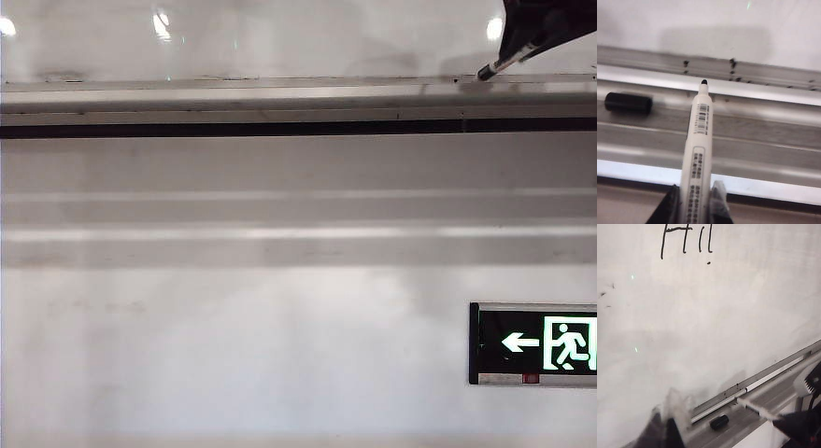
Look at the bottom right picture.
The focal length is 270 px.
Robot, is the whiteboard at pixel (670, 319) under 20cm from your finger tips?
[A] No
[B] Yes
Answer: A
